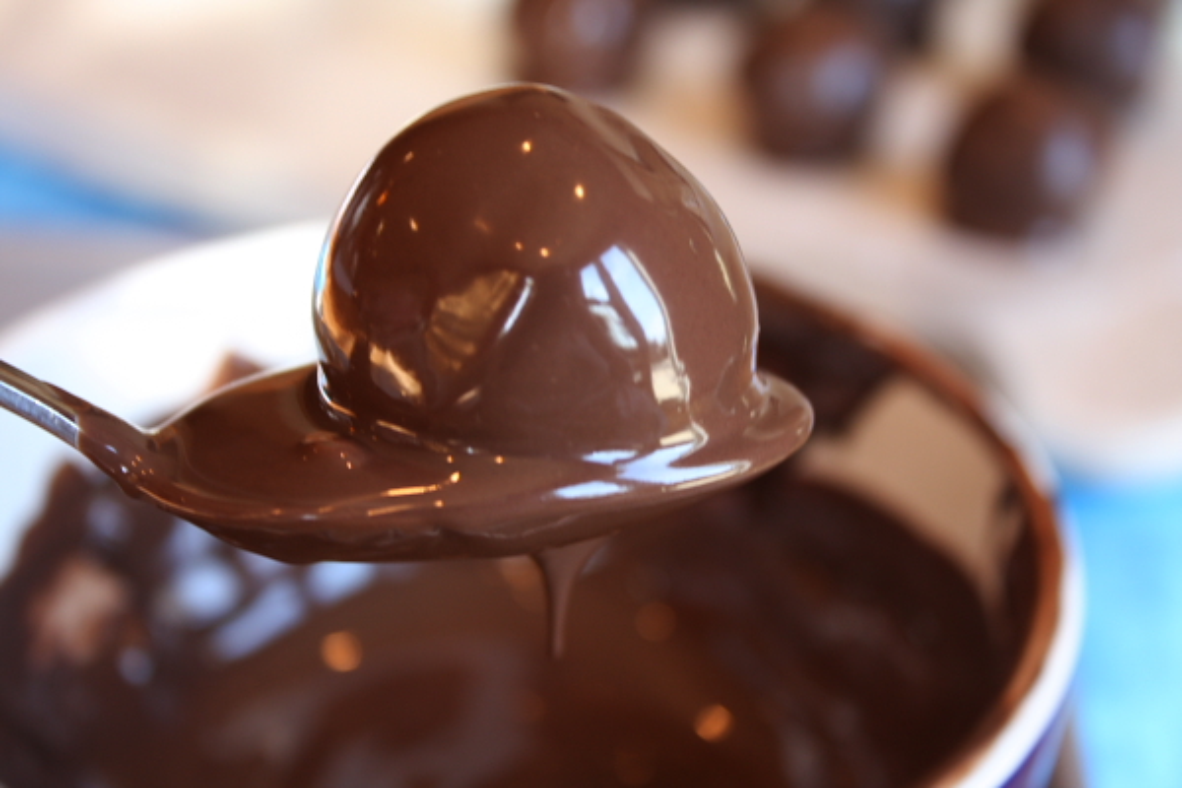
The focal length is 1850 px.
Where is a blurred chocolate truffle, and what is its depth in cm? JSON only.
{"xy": [1025, 160], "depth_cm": 34.4}
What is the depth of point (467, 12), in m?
0.43
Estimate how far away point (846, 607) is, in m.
0.26
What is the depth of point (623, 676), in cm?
26.3
